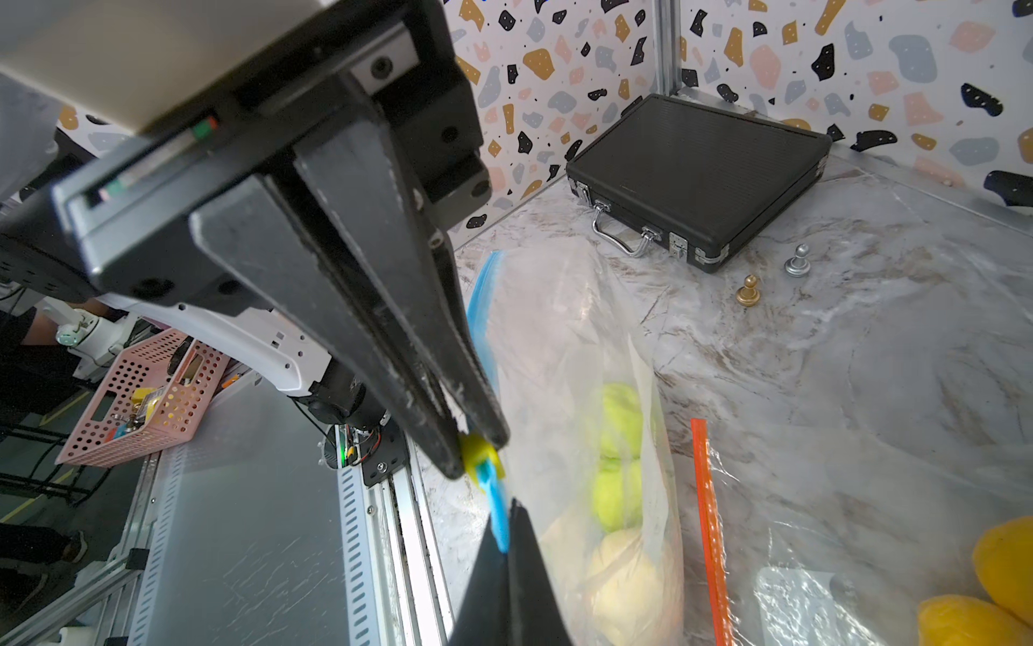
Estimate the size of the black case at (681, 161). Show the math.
Physical span ≈ 28.7 cm
Edge pixels: (613, 126), (780, 211)
Apparent span = √((780 - 613)² + (211 - 126)²) = 187 px
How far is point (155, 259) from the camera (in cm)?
7.8
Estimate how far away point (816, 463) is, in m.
0.338
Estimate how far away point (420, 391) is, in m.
0.083
